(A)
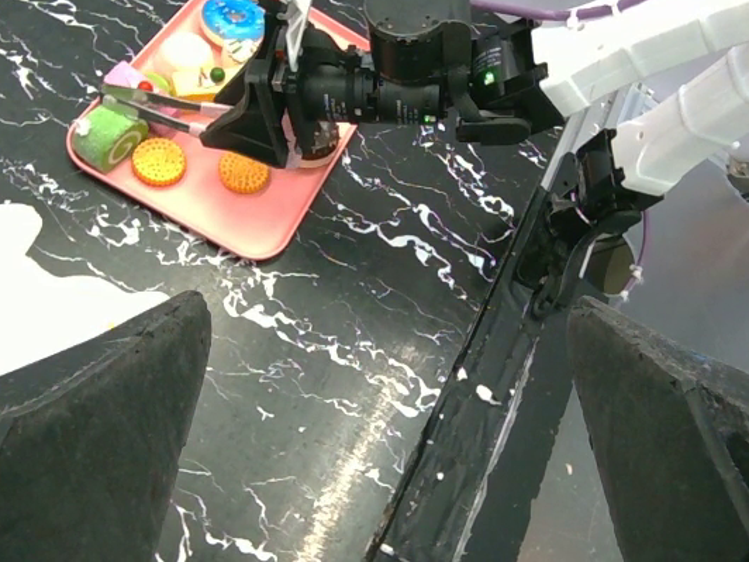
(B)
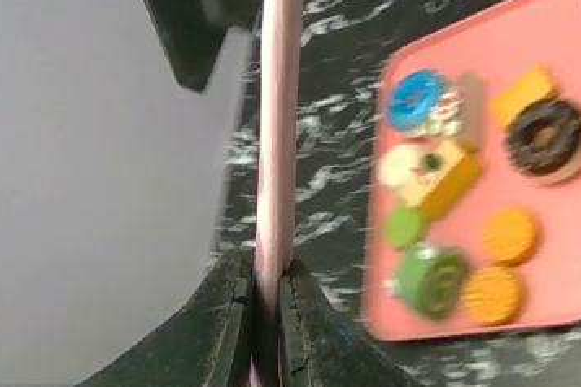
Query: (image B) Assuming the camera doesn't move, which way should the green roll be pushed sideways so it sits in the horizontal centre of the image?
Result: Left
